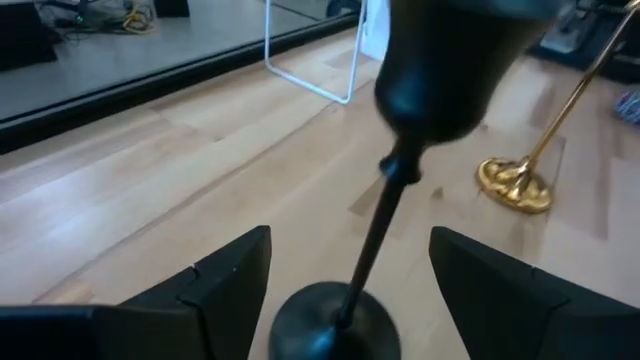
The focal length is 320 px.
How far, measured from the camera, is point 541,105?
0.32m

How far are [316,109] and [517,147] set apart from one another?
0.575 feet

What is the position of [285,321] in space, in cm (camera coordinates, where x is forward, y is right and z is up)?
(16.1, -1.9, -6.9)

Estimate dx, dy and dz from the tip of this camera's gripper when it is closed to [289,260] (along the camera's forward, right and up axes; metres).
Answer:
(0.077, -0.029, -0.025)

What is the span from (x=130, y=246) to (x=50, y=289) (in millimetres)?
40

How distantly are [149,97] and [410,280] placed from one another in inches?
10.39

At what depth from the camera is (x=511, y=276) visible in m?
0.07

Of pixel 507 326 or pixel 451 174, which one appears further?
pixel 451 174

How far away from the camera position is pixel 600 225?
22.0 centimetres

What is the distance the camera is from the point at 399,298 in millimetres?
175

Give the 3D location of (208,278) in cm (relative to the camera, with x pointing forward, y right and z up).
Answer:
(6.8, -2.4, -2.0)

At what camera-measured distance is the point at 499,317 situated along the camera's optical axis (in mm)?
71

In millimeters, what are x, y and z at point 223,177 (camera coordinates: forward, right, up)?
(226, -69, 4)

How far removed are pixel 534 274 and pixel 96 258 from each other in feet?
0.67

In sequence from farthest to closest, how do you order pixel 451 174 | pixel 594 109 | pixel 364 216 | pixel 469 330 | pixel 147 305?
pixel 594 109, pixel 451 174, pixel 364 216, pixel 469 330, pixel 147 305

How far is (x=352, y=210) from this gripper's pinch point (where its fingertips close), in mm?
105

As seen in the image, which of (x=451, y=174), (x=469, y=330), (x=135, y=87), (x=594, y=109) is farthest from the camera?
(x=594, y=109)

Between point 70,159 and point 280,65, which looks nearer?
point 70,159

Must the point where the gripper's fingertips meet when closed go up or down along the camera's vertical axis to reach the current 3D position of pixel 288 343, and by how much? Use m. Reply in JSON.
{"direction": "down", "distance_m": 0.057}

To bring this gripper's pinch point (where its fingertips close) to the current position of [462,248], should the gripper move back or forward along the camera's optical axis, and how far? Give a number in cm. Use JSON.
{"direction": "back", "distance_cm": 2.4}

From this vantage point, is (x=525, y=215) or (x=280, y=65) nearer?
(x=525, y=215)

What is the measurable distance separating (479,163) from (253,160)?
6.93 inches

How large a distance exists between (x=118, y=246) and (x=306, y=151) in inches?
5.44

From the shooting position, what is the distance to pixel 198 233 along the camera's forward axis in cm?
19.4

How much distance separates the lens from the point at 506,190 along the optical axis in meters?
0.23

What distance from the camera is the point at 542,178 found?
0.25 m

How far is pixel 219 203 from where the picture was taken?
21.1 centimetres
